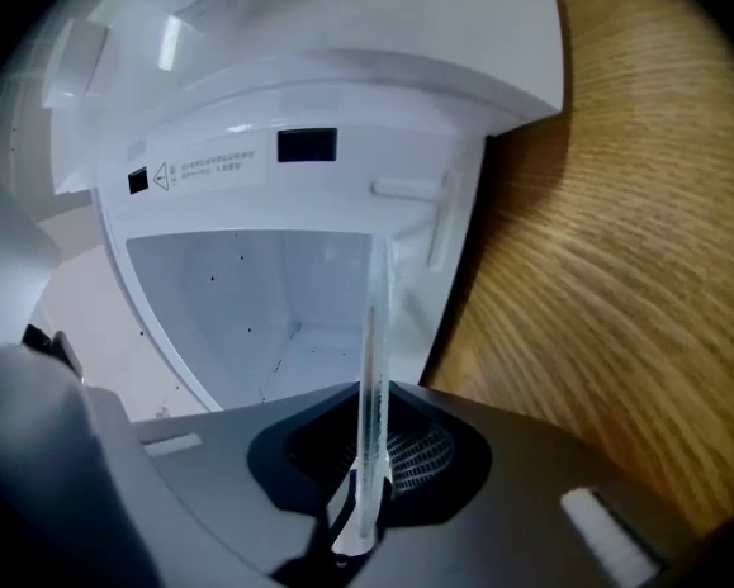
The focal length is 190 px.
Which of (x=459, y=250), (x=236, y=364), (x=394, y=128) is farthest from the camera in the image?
(x=236, y=364)

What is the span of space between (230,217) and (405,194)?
2.85 inches

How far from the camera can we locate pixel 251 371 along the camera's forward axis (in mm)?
236

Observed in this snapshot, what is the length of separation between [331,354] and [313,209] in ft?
1.072

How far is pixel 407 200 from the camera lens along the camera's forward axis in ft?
0.208

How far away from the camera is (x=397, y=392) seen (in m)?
0.090

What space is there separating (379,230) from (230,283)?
0.727 ft

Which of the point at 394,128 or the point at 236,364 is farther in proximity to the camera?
the point at 236,364

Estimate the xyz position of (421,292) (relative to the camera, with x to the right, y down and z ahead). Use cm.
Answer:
(2.4, -0.1, 8.3)

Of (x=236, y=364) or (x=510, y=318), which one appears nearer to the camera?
(x=510, y=318)

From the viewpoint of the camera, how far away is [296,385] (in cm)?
29.0

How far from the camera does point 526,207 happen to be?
0.056 m

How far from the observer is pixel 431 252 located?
0.241ft

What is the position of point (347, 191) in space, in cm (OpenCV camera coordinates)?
(-0.7, -3.6, 6.3)

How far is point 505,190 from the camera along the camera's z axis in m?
0.067

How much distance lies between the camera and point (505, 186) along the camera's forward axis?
6.7 cm

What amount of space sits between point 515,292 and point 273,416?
0.356 ft

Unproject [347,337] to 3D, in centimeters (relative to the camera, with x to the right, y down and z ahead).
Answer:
(-3.9, 8.9, 38.4)

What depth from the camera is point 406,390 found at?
0.092 m

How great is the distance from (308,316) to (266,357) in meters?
0.125

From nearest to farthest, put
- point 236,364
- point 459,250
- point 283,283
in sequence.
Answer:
1. point 459,250
2. point 236,364
3. point 283,283

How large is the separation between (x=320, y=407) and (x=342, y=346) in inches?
11.79

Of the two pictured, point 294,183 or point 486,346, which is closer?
point 294,183
